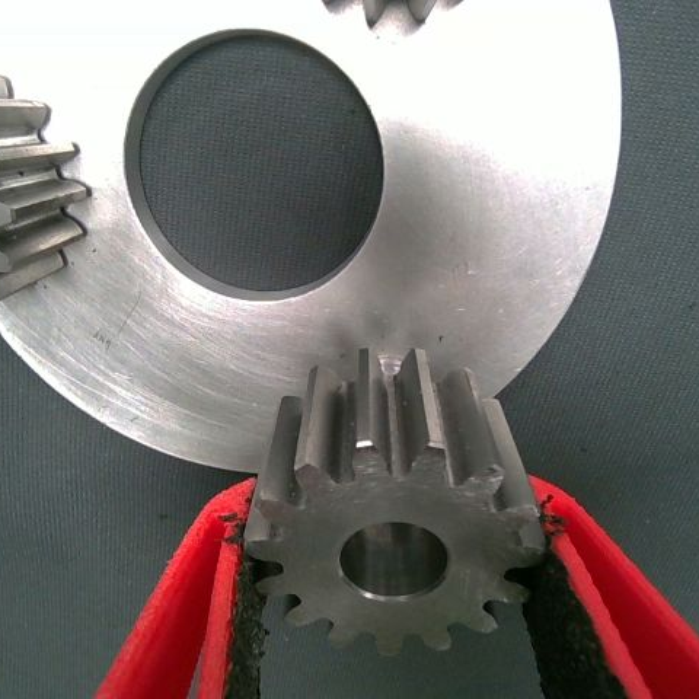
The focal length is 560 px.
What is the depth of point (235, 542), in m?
0.077
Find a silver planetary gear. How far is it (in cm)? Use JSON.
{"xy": [393, 510], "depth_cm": 7.4}
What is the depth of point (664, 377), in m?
0.127
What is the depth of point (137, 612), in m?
0.161
